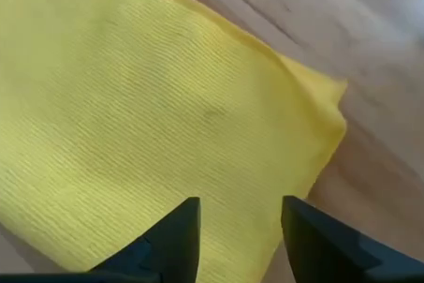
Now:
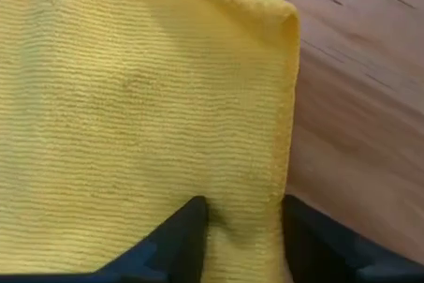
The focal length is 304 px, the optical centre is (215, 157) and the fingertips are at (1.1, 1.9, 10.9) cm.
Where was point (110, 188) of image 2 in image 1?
[160, 174]
